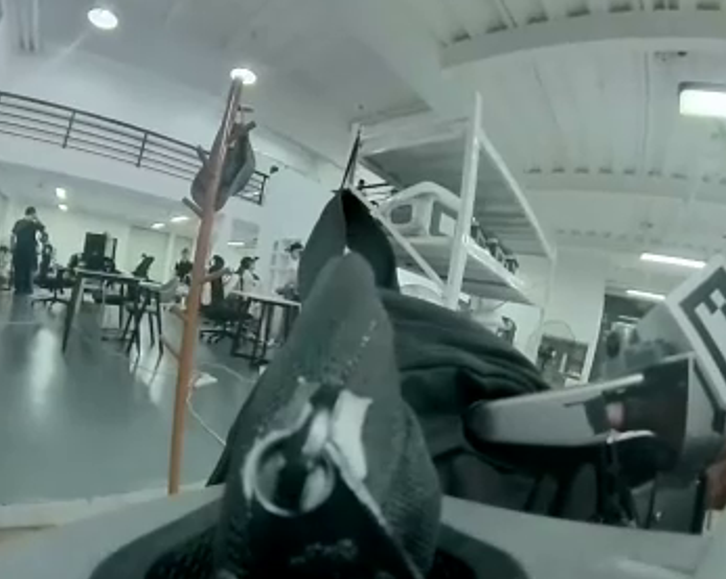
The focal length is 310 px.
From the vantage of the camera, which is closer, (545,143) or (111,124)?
(545,143)

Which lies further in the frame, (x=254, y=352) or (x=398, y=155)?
(x=254, y=352)

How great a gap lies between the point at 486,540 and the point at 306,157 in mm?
8298

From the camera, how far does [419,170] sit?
154.5 cm

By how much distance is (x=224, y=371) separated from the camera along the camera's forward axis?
8.811ft

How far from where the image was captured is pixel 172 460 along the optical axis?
28.26 inches

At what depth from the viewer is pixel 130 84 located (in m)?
4.408

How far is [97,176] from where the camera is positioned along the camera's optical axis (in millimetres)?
4316

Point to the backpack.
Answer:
[335, 427]

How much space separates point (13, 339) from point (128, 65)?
213.78 inches

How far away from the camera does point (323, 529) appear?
55 millimetres

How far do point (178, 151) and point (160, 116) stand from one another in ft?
2.615

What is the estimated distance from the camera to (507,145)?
2861mm

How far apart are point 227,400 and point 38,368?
59.52 inches

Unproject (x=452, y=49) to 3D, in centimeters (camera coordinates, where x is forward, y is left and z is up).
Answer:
(182.8, -62.6, 154.7)

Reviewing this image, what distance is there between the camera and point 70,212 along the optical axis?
409.1cm

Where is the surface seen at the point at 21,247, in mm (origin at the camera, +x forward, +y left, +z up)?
(3026, 4917, 810)

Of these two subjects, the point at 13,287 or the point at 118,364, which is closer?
the point at 118,364
